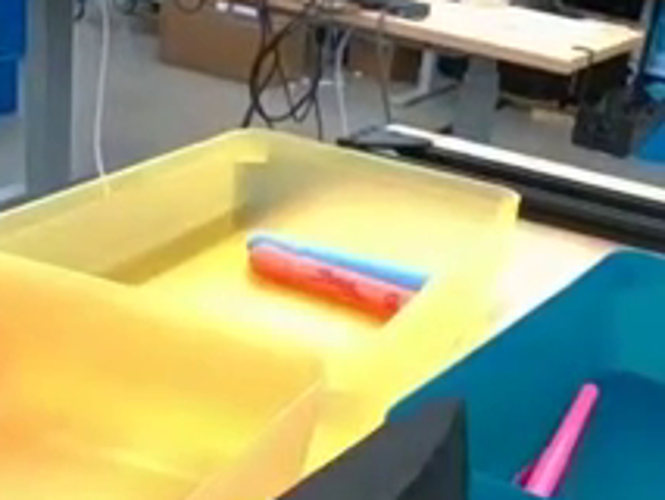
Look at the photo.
farther from camera: point (526, 123) or point (607, 442)?

point (526, 123)

If you measured from the camera, how much farther would point (167, 73) be than point (151, 454) in cm?

393.4 cm

Need to know if point (635, 10) is further from the camera than point (438, 220). (Y/N)

Y

Is point (557, 220) less than 30 cm from the camera? (Y/N)

N

how far away is point (526, 123) from point (607, 442)
I need it in cm.

275.8 cm

How far does point (635, 10) sit from point (438, 220) in cm?

415.6 cm

